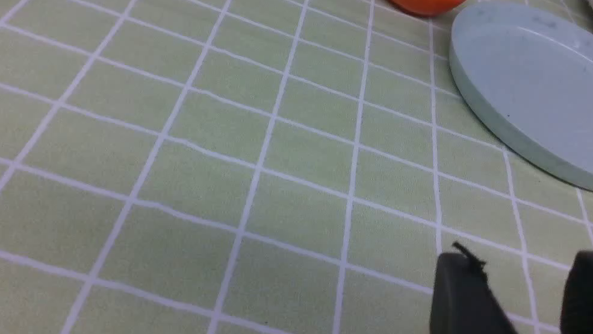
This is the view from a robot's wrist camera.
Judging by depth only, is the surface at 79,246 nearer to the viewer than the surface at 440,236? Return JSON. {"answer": true}
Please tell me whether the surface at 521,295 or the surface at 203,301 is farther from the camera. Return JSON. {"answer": "surface at 521,295"}
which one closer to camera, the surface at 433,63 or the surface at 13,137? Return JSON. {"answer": "surface at 13,137"}
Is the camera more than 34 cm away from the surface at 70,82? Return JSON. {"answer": false}
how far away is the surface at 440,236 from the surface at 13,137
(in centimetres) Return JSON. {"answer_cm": 19.7}
